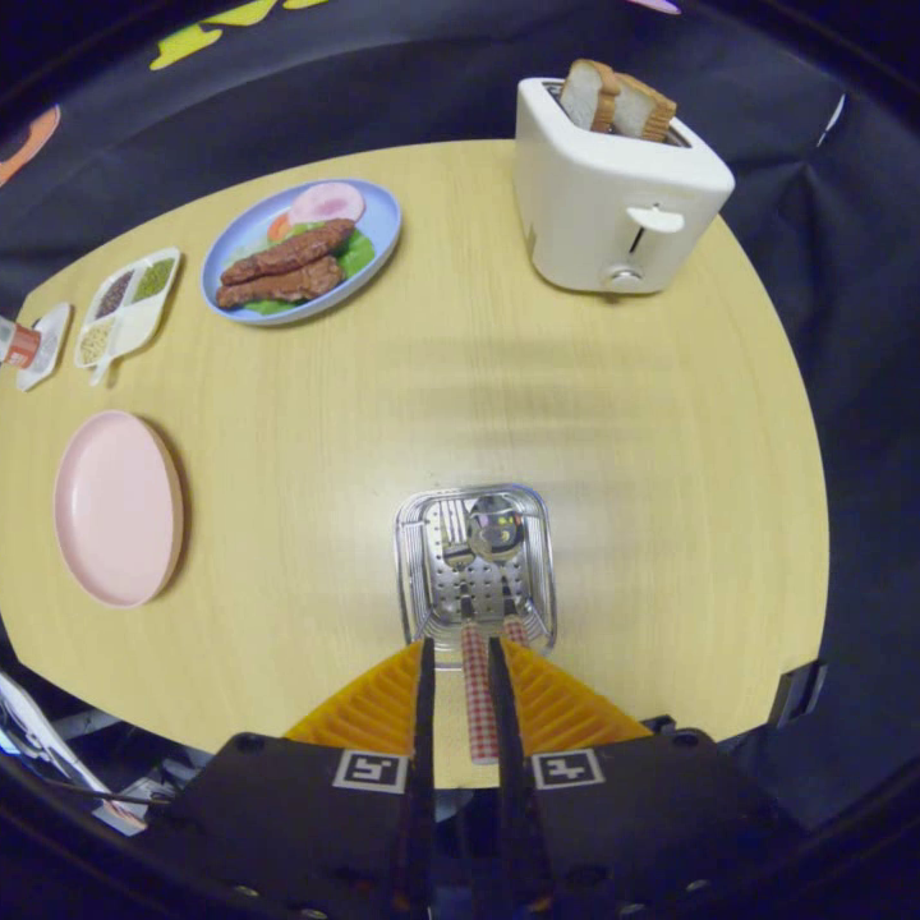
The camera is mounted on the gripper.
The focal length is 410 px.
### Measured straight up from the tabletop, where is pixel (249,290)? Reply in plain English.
Relative to the tabletop, the height of pixel (249,290) is 35 mm.

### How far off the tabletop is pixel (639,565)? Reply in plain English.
Measured up from the tabletop, pixel (639,565) is at 0 mm.

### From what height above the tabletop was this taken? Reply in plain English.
The lens's height over the tabletop is 297 mm.

